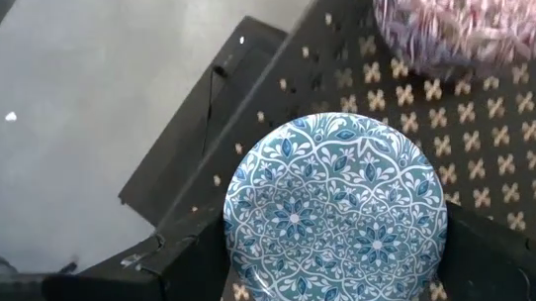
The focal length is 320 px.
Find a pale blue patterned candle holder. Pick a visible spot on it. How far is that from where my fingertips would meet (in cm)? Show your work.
Where the fingertips would meet: at (332, 218), depth ≈ 11.0 cm
Pale blue patterned candle holder: at (336, 223), depth ≈ 8.4 cm
Ahead = object depth - fingertip depth = 8.4 - 11.0 = -2.6 cm
Right of the fingertips ≈ -0.1 cm
Down from the fingertips ≈ -0.3 cm
Straight-line distance = √(ahead² + right² + down²) = √((-2.6)² + (-0.1)² + (-0.3)²) = 2.6 cm
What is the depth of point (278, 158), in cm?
8.3
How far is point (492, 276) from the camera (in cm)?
7.0
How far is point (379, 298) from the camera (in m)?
0.086
